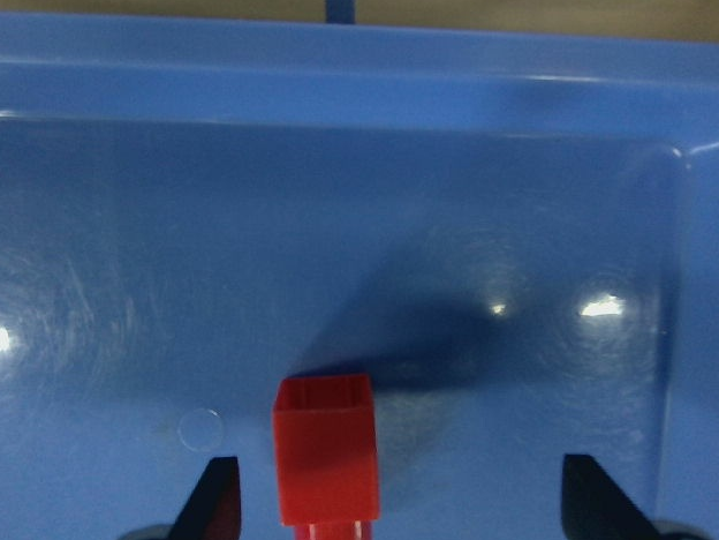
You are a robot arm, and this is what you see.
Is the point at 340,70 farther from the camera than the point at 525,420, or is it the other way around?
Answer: The point at 525,420.
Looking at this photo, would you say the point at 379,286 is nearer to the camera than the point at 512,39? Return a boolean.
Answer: False
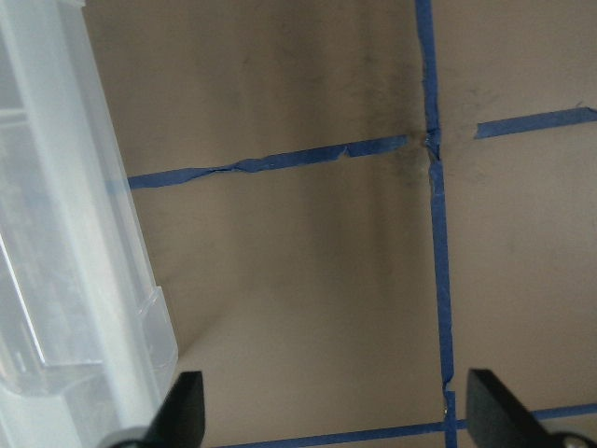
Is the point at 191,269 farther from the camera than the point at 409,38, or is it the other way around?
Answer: The point at 191,269.
